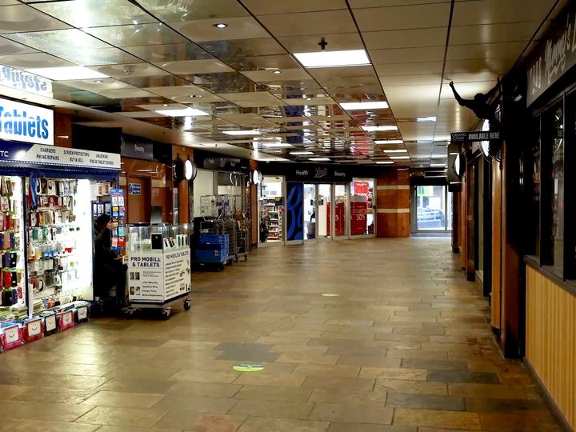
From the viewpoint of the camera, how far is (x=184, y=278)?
8.79 meters

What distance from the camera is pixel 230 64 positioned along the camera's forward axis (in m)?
5.98

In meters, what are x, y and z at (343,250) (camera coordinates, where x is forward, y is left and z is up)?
(18.47, -1.61, -0.99)

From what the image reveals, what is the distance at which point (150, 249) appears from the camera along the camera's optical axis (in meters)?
8.25

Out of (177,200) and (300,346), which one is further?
(177,200)

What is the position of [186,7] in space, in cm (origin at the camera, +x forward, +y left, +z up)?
(421, 67, 139)

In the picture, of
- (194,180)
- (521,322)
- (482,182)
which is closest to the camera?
(521,322)

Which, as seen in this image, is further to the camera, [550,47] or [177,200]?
[177,200]

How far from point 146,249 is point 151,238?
166 millimetres

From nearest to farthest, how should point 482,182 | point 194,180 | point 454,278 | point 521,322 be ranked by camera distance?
point 521,322 → point 482,182 → point 454,278 → point 194,180

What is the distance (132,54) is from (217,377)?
2944 millimetres

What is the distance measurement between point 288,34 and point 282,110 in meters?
3.96

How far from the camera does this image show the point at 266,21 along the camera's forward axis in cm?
454

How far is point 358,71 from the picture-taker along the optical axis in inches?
251

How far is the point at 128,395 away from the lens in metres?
5.11

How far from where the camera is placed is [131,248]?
27.0 feet

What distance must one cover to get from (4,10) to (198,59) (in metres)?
1.90

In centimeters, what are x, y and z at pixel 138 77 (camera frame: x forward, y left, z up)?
(653, 155, 143)

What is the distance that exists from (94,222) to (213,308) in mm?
2043

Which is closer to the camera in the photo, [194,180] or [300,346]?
[300,346]

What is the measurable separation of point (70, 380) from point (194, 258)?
8.24 meters

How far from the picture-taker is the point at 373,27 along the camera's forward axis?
4.72m

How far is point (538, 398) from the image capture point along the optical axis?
4.93 metres
